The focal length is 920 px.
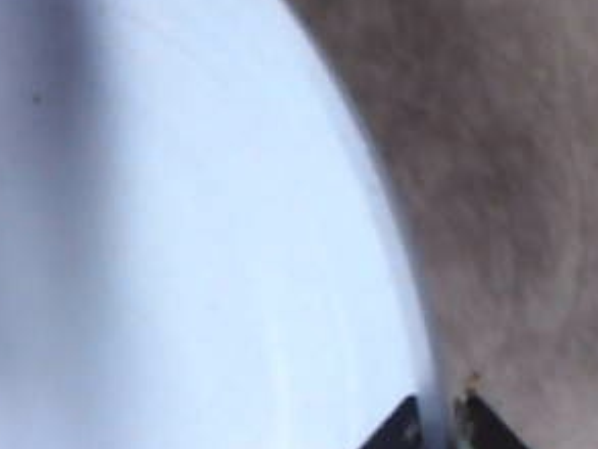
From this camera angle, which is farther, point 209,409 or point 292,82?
point 209,409

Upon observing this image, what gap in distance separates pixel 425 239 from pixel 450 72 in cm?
4.5

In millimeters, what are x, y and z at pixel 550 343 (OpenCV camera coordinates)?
(61, 29, 218)

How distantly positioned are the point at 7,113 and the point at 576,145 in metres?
0.125

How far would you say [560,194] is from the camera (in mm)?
217

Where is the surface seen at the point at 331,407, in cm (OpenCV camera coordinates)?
(0.6, 3.2, 16.0)

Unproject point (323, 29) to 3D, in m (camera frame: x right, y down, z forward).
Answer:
(0.007, -0.056, 0.266)

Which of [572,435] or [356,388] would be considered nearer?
[356,388]

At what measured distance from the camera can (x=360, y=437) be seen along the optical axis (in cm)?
15.5

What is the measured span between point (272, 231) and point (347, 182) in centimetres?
2.1

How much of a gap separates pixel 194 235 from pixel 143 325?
0.024m

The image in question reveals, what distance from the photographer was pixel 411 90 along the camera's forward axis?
0.246 m

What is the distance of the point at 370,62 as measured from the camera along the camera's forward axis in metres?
0.255

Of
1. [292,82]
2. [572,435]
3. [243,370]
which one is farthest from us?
[572,435]

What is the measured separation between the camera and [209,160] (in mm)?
171

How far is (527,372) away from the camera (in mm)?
222

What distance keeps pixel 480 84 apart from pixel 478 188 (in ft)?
0.088

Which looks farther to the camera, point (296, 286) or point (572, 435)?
point (572, 435)

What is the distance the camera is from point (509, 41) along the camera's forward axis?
8.97 inches

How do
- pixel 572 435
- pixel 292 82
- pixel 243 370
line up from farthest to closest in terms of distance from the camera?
pixel 572 435 → pixel 243 370 → pixel 292 82

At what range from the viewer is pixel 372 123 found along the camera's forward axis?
254 mm

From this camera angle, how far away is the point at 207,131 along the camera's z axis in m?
0.169

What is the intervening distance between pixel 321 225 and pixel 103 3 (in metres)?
0.058
